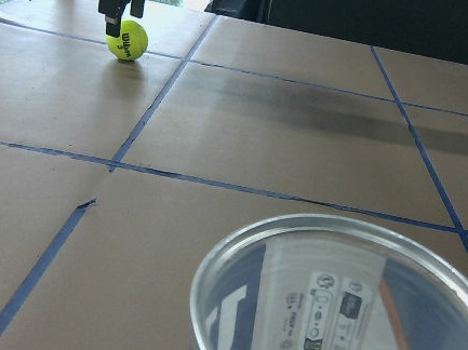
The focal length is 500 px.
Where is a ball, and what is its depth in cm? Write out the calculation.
Position in the image: (128, 46)
Edge pixels: (115, 54), (142, 27)
Size in the image = √((142 - 115)² + (54 - 27)²) = 38 px
Real size ≈ 6.3 cm
Depth = focal length × real size / size in the image = 500 × 6.3 / 38 = 82.9 cm
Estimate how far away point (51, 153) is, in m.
0.555
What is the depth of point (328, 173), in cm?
63.4
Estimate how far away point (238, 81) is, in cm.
87.1
